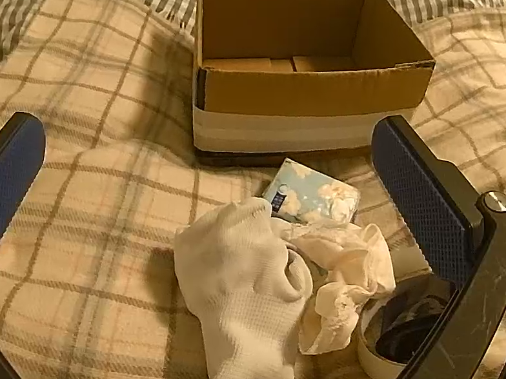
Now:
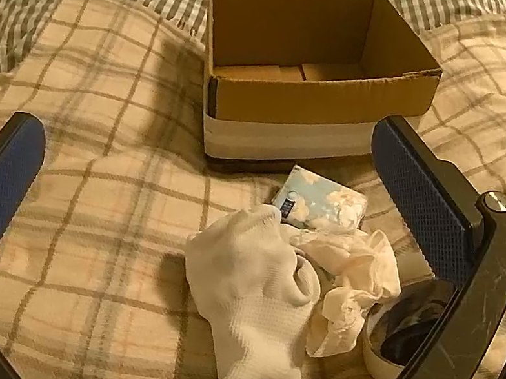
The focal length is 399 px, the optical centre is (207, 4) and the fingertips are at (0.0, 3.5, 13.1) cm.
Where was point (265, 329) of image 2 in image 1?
[256, 326]
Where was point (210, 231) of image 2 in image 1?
[198, 224]
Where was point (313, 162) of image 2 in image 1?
[305, 155]
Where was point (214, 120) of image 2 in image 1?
[203, 113]
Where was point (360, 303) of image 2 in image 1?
[354, 299]
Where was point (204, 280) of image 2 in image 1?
[193, 275]
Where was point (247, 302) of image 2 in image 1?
[237, 298]
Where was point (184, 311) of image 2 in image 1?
[173, 307]
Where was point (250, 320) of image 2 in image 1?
[240, 316]
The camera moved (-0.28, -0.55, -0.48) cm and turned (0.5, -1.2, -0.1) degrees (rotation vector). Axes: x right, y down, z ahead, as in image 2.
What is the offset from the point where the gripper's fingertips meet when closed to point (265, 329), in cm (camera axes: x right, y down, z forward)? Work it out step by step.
Match in image 1: (256, 326)
Lens distortion: too large to triangulate
Depth ≈ 14.7 cm
Right of the camera ≈ 2.9 cm
Down from the camera ≈ 16.2 cm
Offset = (right, down, depth) − fingertips = (2.9, 16.2, 14.7) − (0.0, 3.5, 13.1) = (2.9, 12.7, 1.6) cm
Between the fingers? no
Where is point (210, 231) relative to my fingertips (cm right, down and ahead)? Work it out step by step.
Match in image 1: (198, 224)
Lens distortion: too large to triangulate
Depth ≈ 20.3 cm
Right of the camera ≈ 0.2 cm
Down from the camera ≈ 13.1 cm
Offset = (right, down, depth) − fingertips = (0.2, 13.1, 20.3) − (0.0, 3.5, 13.1) = (0.2, 9.6, 7.2) cm
Between the fingers? no
